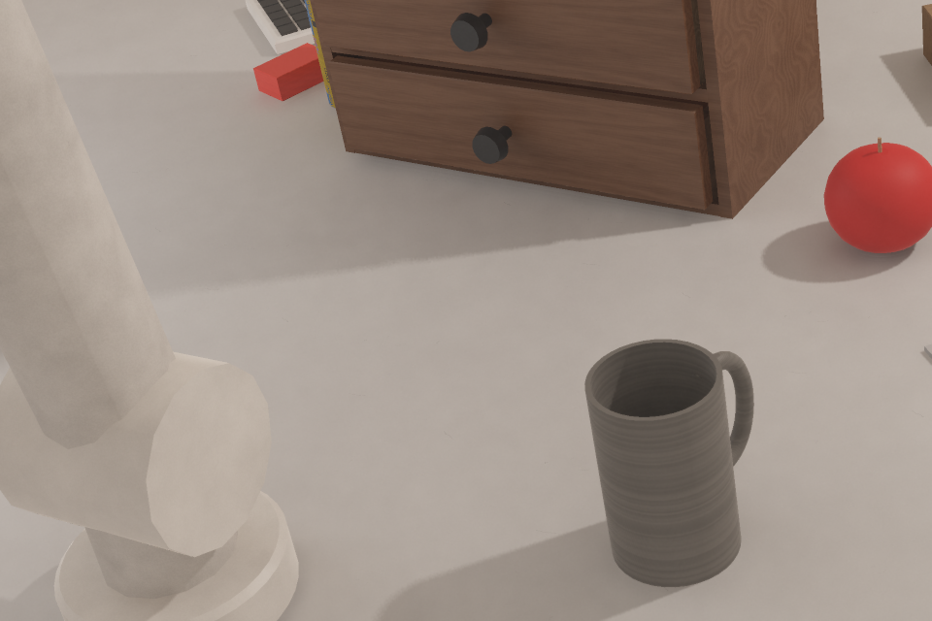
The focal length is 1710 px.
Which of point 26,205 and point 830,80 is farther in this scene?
point 830,80

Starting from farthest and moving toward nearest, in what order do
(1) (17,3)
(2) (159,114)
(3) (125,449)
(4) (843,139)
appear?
(2) (159,114), (4) (843,139), (3) (125,449), (1) (17,3)

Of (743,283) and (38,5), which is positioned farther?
(38,5)

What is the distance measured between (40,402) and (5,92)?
0.568ft

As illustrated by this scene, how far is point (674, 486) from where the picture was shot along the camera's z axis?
0.864 meters

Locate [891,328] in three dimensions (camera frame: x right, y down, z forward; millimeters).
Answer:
(264, 11, 1060)

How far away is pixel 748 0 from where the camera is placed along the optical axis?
115.8 centimetres

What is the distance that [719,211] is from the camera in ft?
3.950

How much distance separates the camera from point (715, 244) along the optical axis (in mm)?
1178

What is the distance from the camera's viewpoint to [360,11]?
1.281 m

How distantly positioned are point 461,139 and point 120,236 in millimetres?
503

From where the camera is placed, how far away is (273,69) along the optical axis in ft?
4.923

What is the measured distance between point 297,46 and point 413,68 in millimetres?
318

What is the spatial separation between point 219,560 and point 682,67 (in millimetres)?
461

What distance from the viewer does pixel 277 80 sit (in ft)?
4.871

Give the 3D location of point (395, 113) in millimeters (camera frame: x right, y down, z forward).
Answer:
(-54, -152, 1319)

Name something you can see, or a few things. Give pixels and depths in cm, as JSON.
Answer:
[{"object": "block", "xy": [289, 73], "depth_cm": 149.1}]

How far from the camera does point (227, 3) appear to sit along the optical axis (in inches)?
67.54
